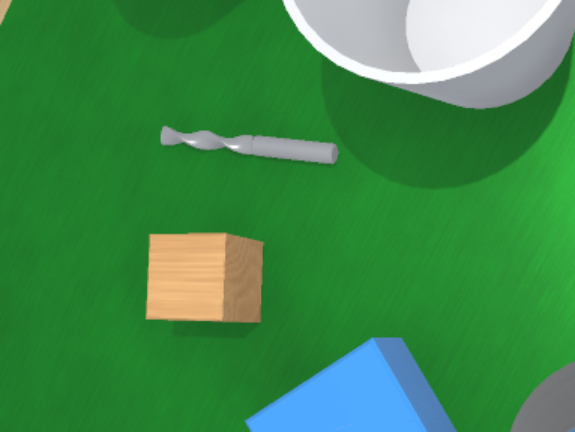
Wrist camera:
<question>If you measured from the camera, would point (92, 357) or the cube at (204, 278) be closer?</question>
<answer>the cube at (204, 278)</answer>
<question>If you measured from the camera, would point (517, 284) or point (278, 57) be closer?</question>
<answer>point (517, 284)</answer>
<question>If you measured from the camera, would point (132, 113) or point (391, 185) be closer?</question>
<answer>point (391, 185)</answer>
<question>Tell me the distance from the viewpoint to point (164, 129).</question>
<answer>35.3 centimeters</answer>
